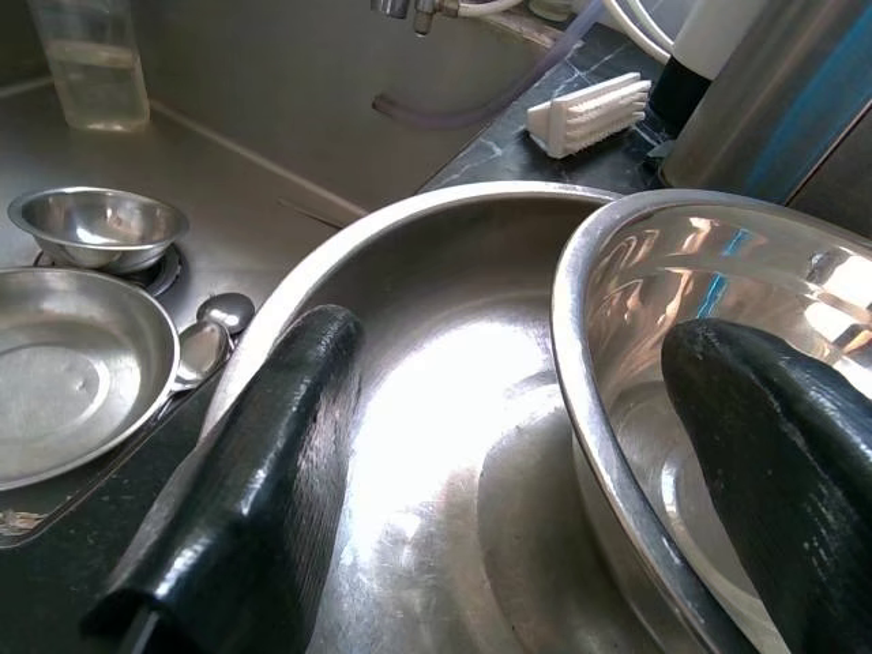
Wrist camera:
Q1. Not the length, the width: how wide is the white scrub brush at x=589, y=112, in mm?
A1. I'd estimate 24 mm.

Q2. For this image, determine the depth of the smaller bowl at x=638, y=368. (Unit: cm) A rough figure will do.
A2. 15 cm or so.

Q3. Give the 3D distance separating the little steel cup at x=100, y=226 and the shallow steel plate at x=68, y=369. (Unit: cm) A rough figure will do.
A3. Just about 14 cm.

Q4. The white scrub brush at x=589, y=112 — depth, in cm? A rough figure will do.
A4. That's 25 cm.

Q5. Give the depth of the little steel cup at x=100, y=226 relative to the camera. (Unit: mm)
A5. It's about 446 mm away.

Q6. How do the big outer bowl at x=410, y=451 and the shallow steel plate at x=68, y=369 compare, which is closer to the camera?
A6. The big outer bowl is closer to the camera.

